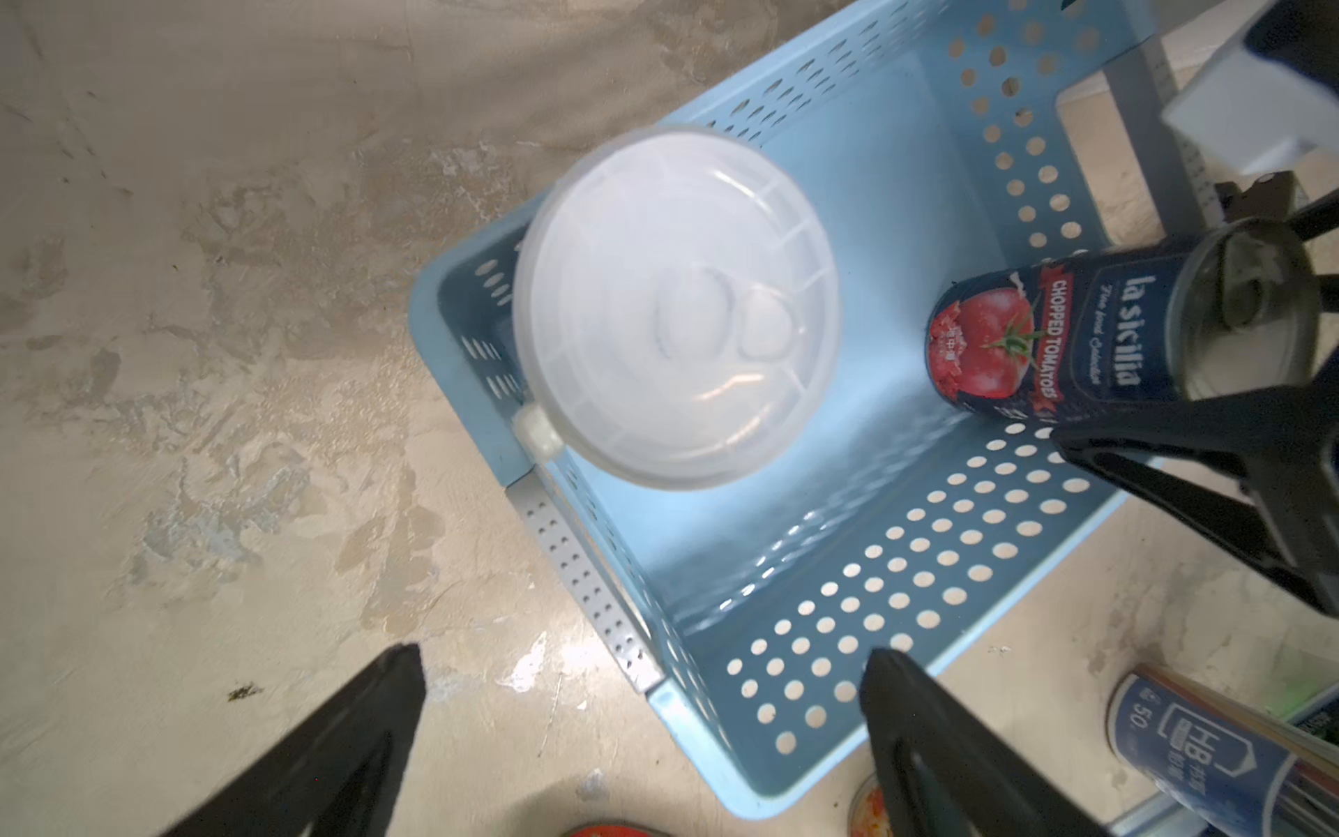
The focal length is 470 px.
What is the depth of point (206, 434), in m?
0.197
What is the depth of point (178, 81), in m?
0.190
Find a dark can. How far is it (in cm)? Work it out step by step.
Location: (1071, 338)
Edges: (1110, 250), (1136, 404)
Apparent size = √((1136 - 1110)² + (404 - 250)²) = 156 px
True size ≈ 6.0 cm
Distance from the camera = focal length · true size / apparent size = 470 · 6.0 / 156 = 18.1 cm
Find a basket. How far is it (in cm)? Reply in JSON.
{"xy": [890, 536], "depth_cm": 24.5}
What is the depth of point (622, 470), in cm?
8.7
